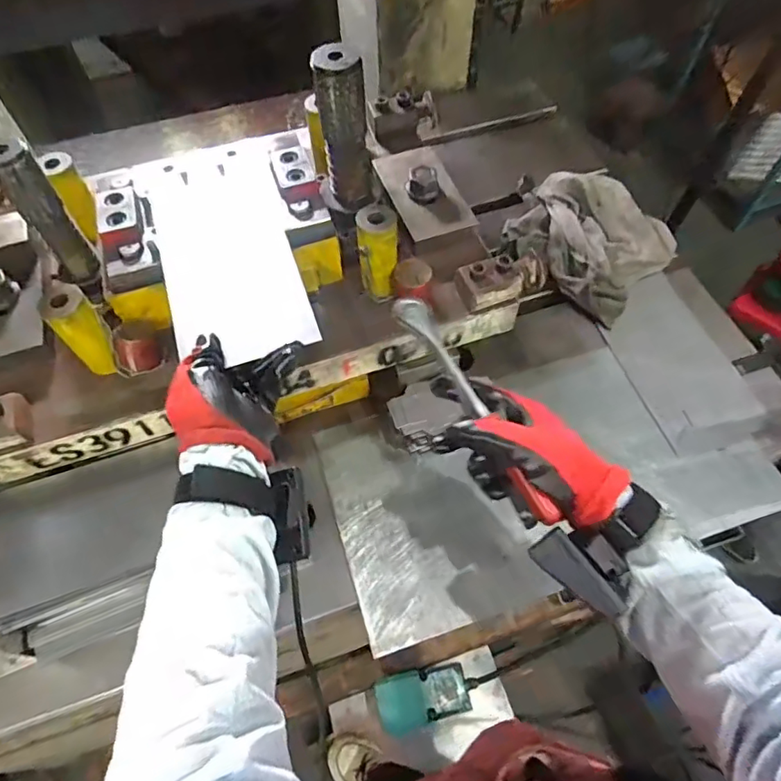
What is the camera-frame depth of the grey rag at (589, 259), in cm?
76.9
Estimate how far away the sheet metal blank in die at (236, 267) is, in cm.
52.8
